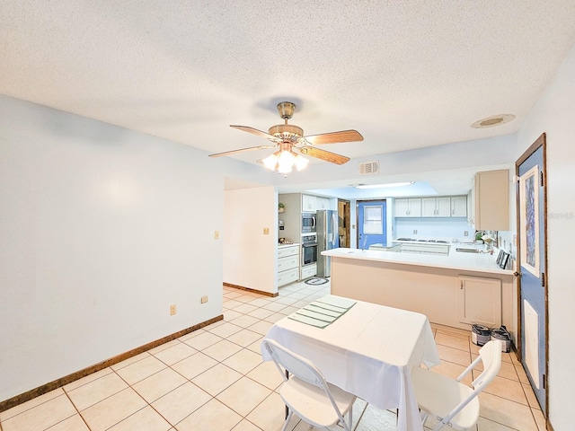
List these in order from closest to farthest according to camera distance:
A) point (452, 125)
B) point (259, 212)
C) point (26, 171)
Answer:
point (26, 171) < point (452, 125) < point (259, 212)

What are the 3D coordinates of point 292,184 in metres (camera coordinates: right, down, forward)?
(0.09, -0.55, 4.45)

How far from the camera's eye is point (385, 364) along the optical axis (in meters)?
1.35

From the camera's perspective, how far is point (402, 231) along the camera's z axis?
23.2 ft

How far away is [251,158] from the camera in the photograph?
382 cm

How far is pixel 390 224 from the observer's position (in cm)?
680

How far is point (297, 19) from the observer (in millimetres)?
1188

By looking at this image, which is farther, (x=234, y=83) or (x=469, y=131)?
(x=469, y=131)

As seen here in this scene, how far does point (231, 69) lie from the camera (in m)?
1.57

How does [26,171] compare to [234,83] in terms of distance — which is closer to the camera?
[234,83]

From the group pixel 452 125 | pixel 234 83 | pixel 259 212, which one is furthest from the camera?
pixel 259 212

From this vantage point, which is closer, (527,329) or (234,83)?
(234,83)

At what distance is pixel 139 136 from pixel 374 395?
3092 millimetres

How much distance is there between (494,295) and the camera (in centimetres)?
294

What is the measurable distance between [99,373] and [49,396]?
0.36 metres

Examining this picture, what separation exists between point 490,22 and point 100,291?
3458mm

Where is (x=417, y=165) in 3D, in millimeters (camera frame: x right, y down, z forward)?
(1684, -647, 3275)

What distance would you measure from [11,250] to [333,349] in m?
2.52

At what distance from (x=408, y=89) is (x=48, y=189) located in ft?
9.82

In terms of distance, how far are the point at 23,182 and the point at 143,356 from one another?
1958mm

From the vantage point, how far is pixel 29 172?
205 cm

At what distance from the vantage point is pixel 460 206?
607 cm

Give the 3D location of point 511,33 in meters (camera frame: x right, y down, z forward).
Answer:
(1.13, -0.92, 1.27)
